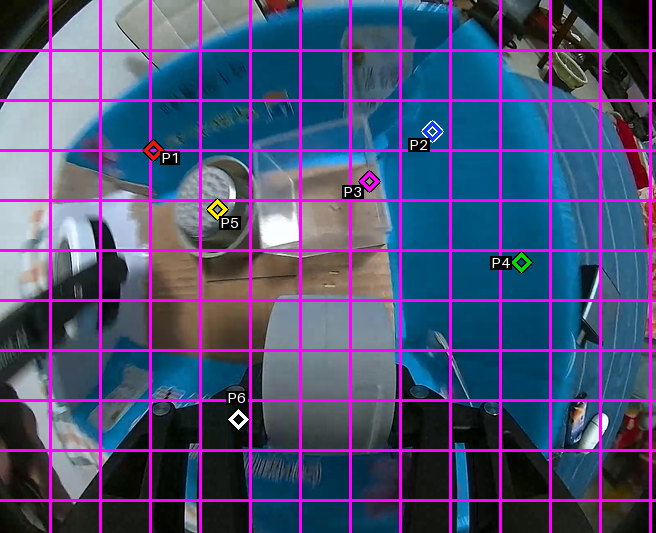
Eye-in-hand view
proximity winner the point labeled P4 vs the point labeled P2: The point labeled P4.
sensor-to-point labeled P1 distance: 17 cm.
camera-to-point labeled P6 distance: 7 cm.
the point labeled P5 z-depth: 13 cm.
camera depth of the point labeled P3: 16 cm.
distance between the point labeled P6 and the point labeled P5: 11 cm.
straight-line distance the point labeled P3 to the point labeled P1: 19 cm.
